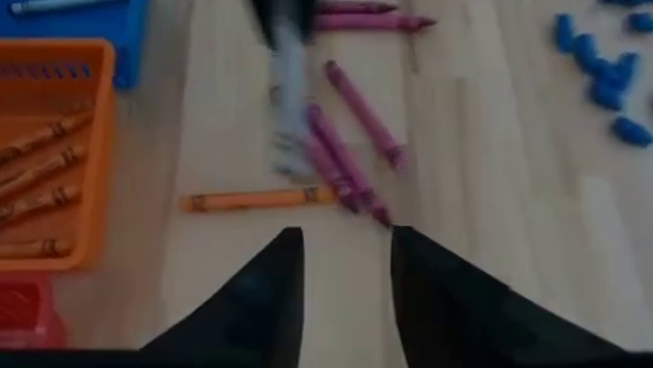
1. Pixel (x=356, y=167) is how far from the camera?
0.281 metres
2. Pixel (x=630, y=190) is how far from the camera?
0.297 metres
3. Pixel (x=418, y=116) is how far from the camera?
0.303 metres
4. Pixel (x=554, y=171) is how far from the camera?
0.297 metres
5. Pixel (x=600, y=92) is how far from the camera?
0.314 metres
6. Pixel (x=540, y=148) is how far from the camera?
0.302 metres
